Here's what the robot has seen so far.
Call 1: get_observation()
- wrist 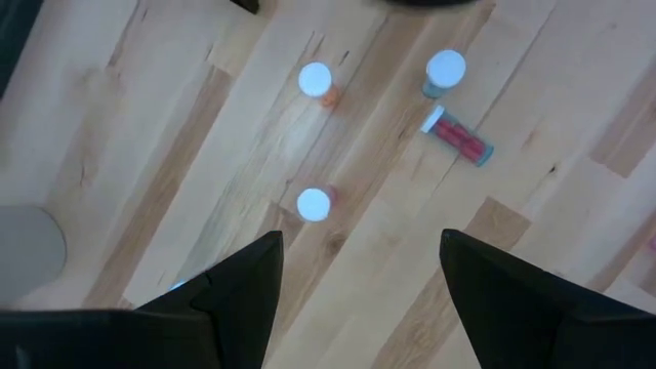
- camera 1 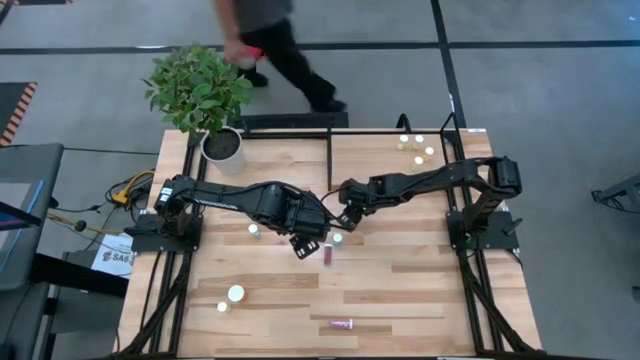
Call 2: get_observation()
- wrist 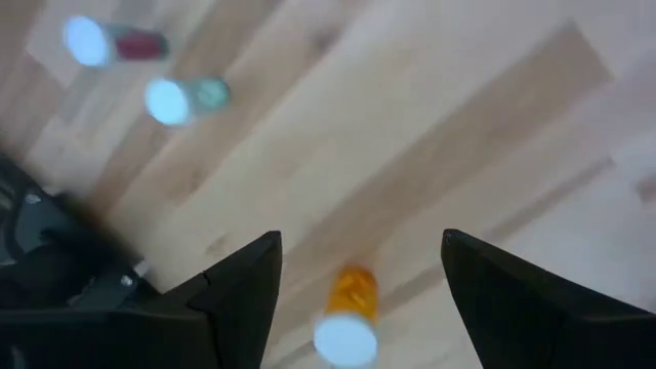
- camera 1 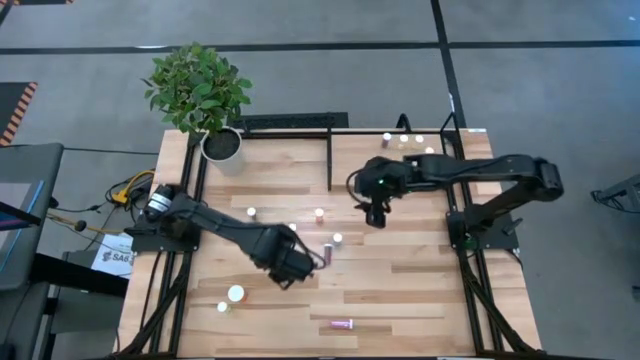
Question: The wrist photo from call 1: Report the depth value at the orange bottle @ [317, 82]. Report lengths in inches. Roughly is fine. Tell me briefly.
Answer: Roughly 10 in from the viewpoint.

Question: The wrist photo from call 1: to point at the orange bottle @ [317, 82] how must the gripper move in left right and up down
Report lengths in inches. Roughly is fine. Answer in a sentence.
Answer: Go 1 in left and 2 in up.

